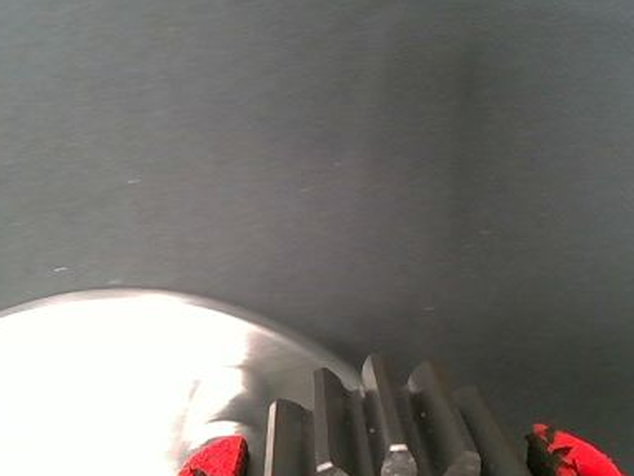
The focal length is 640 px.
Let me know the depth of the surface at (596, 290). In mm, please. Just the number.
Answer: 139
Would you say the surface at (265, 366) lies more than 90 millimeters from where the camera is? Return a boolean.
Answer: True
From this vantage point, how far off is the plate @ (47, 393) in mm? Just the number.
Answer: 134
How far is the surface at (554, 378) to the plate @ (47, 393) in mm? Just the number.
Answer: 112
